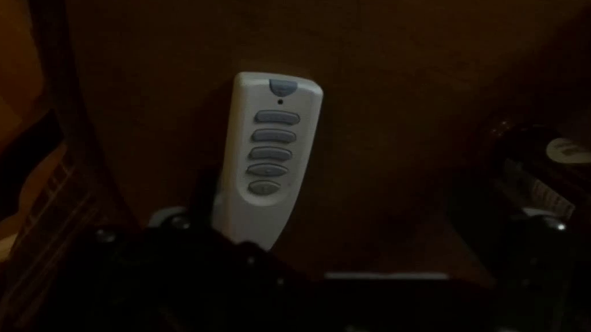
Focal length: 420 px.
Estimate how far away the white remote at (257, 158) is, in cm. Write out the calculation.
Real span ≈ 4.9 cm
Endpoints: (225, 153), (305, 167)
Apparent span = √((305 - 225)² + (167 - 153)²) = 81 px
Distance = focal length × real span / apparent span = 420 × 4.9 / 81 = 25.4 cm
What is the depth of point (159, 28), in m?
0.221
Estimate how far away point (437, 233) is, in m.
0.334
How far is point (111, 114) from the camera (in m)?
0.238
